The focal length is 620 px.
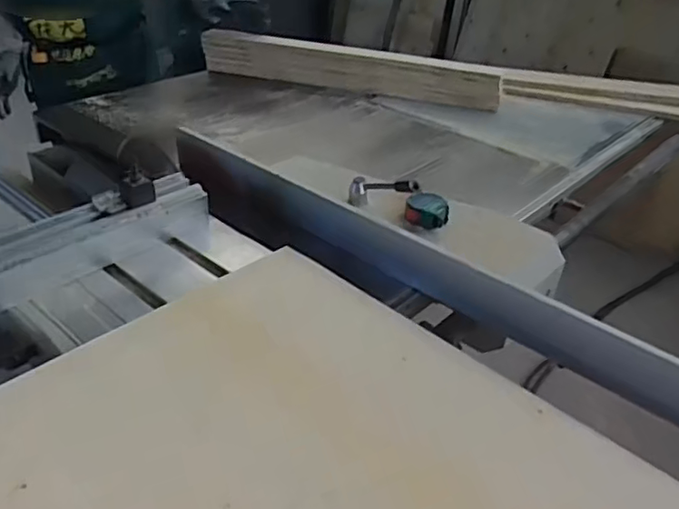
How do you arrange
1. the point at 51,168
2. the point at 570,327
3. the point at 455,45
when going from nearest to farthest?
the point at 570,327 < the point at 51,168 < the point at 455,45

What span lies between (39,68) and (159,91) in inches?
13.12

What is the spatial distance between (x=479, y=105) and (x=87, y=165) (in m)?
0.851

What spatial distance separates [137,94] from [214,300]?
1.026 m

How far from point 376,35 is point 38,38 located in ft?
4.666

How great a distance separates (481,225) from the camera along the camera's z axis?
935 mm

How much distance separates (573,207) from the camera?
3.849 ft

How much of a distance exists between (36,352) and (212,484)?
1.041ft

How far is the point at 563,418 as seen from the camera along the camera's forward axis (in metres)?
0.677

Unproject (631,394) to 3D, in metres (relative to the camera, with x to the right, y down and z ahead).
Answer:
(0.353, 0.170, 0.747)

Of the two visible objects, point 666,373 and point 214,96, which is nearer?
point 666,373

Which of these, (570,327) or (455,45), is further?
(455,45)

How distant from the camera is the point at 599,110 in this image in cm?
141.7

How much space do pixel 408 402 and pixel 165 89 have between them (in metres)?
1.242

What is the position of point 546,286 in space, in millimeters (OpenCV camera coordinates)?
(306, 48, 916)

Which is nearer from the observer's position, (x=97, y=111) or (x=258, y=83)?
(x=97, y=111)

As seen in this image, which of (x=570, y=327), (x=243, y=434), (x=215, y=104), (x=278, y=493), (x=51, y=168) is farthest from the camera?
(x=215, y=104)

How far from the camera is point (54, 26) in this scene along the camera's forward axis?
4.969 ft

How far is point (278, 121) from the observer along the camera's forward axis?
4.275ft

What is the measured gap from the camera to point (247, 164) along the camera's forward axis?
1.033 metres

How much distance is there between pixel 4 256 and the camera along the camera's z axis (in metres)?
0.821

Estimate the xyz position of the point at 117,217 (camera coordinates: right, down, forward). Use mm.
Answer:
(-324, -54, 901)

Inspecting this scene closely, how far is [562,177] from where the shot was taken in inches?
46.18
